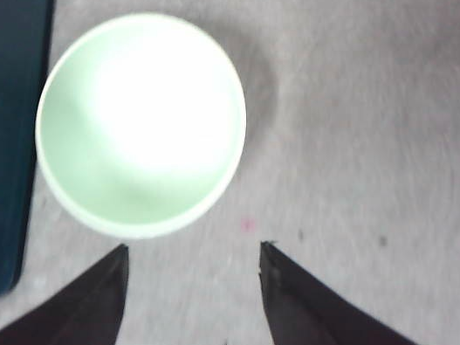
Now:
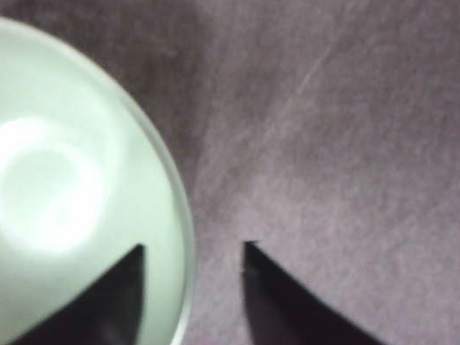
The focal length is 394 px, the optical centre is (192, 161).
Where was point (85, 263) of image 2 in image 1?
[175, 171]
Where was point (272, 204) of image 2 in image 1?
[285, 131]
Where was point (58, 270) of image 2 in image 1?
[159, 176]
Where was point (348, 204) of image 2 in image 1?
[328, 129]
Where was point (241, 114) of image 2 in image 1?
[266, 82]
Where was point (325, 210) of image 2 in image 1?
[315, 133]
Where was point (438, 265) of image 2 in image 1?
[384, 163]
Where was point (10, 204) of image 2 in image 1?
[134, 138]
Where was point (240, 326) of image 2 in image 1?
[268, 207]
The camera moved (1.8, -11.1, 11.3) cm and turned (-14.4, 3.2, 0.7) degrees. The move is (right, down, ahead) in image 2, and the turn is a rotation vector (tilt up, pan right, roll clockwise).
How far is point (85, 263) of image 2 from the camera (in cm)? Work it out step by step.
Same point in image 1: (175, 171)
Lens distortion: small
Without the rotation = (175, 171) rotated by (14.4, -3.2, -0.7) degrees = (152, 71)
Shift in y = 71 - 263 = -192 px
Pixels from centre = 71 - 161 = -90 px
Depth = (focal length * move down - pixels from centre * move ahead) / shift = (394 * (-11.1) - (-90) * 11.3) / (-192) = (-4373.4 - (-1017)) / (-192) = -3356.4 / (-192) = 17.5 cm
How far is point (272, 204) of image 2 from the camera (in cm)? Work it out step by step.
Same point in image 1: (285, 131)
Lens distortion: small
Without the rotation = (285, 131) rotated by (14.4, -3.2, -0.7) degrees = (265, 27)
Shift in y = 27 - 204 = -177 px
Pixels from centre = 27 - 161 = -134 px
Depth = (focal length * move down - pixels from centre * move ahead) / shift = (394 * (-11.1) - (-134) * 11.3) / (-177) = (-4373.4 - (-1514.2)) / (-177) = -2859.2 / (-177) = 16.2 cm
